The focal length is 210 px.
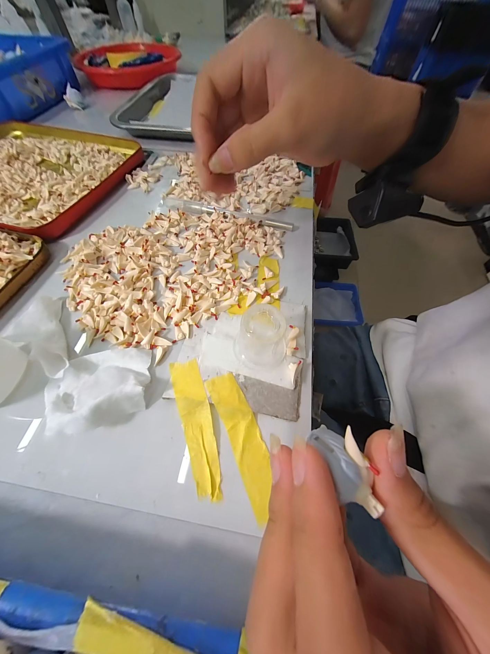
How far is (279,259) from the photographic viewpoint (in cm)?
20.9

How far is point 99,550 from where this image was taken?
109 mm

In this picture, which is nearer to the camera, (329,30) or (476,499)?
(476,499)

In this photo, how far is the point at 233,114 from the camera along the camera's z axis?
0.153 meters

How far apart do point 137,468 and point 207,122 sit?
0.223 metres

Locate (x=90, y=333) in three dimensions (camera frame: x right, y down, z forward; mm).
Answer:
(-120, 5, 166)

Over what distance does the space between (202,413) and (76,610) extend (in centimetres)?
8.5

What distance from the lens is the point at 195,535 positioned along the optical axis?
11.2 cm

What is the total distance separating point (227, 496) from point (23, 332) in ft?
0.598

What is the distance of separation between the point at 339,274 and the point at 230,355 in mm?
1098

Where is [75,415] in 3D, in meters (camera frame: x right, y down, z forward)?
(-0.095, 0.050, 0.120)

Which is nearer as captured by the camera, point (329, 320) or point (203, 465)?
point (203, 465)

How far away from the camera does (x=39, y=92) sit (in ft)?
1.211

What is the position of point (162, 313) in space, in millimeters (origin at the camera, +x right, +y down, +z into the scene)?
(-67, -11, 174)

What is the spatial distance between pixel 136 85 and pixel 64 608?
0.717 meters

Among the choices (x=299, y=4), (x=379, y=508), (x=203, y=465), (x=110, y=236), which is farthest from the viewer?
(x=299, y=4)

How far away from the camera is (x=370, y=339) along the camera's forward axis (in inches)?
12.62

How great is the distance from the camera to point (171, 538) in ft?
0.365

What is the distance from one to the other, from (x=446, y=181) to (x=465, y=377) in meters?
0.187

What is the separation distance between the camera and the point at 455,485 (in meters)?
0.170

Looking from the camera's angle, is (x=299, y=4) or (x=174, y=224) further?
(x=299, y=4)

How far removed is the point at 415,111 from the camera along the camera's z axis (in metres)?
0.151

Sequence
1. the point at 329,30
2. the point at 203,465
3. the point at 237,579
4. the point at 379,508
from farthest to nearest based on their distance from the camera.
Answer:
the point at 329,30
the point at 203,465
the point at 237,579
the point at 379,508
